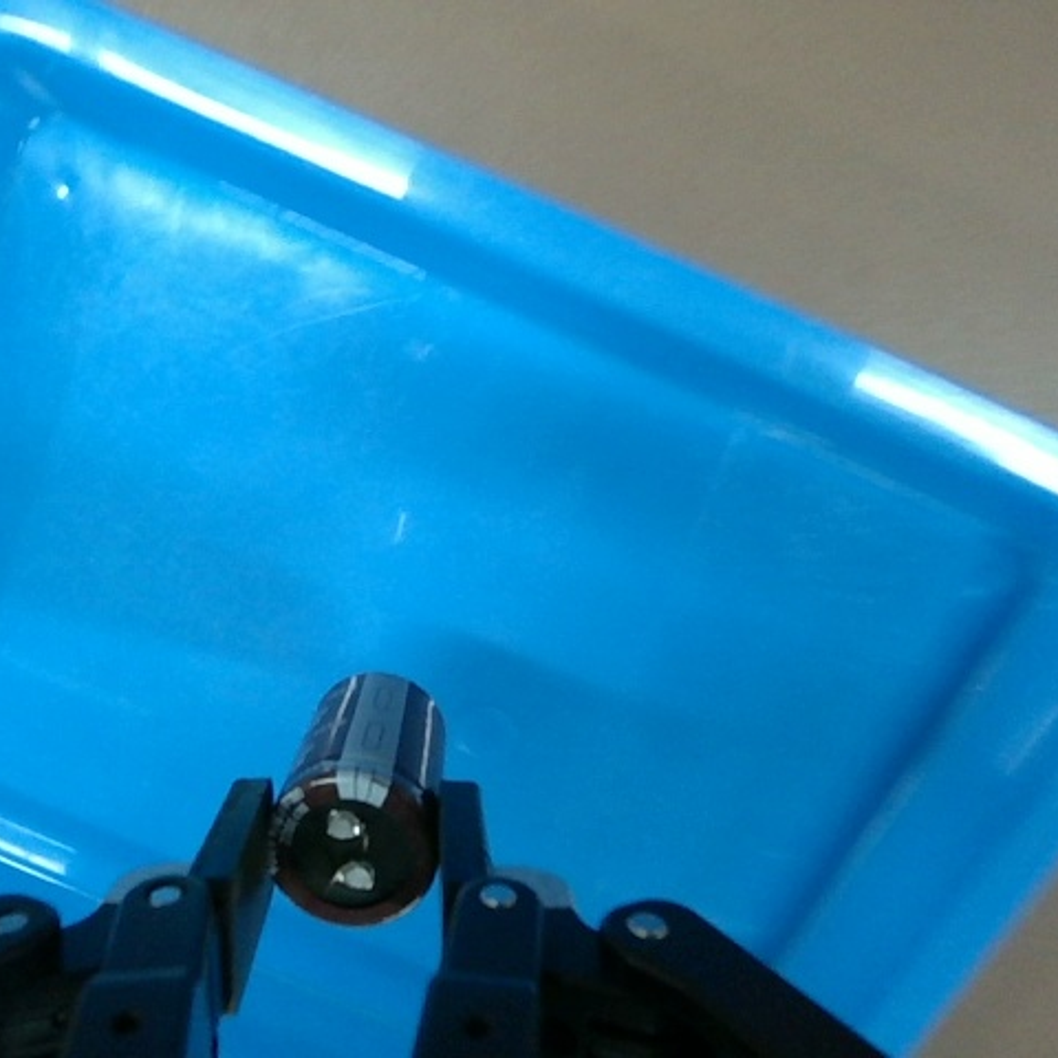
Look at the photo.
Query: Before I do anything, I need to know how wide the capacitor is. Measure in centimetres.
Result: It measures about 2.7 cm.
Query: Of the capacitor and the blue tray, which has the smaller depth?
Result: It's the capacitor.
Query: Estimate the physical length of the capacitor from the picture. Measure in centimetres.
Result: It measures roughly 5.0 cm.
